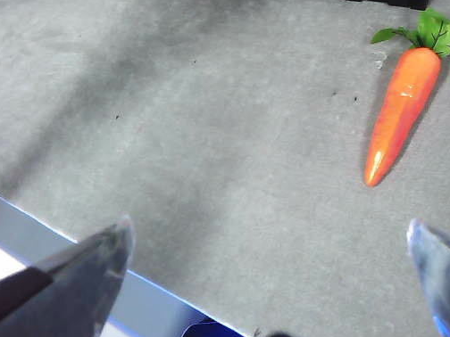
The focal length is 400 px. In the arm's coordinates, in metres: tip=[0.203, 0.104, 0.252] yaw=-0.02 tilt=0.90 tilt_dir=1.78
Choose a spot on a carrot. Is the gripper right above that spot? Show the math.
Carrot: pixel (419, 67)
Where the gripper would land: (347, 316)
Gap right in the image ≈ 0.086 m
Gap up in the image ≈ 0.208 m
Image right, in the arm's axes = (cos(yaw), sin(yaw)) = (cos(-0.02), sin(-0.02)) = (1.000, -0.020)
Image up, in the arm's axes = (-sin(yaw), cos(yaw)) = (0.020, 1.000)
Move = gap right * image right + gap up * image up = 0.086 * (1.000, -0.020) + 0.208 * (0.020, 1.000) = (0.090, 0.206) m
Goal = tip + move = (0.203, 0.104) + (0.090, 0.206) = (0.293, 0.310) m
Length of the move = sqrt(0.090^2 + 0.206^2) = 0.225 m
Lined up (within 0.02 m)? 0.225 >= 0.02, so no
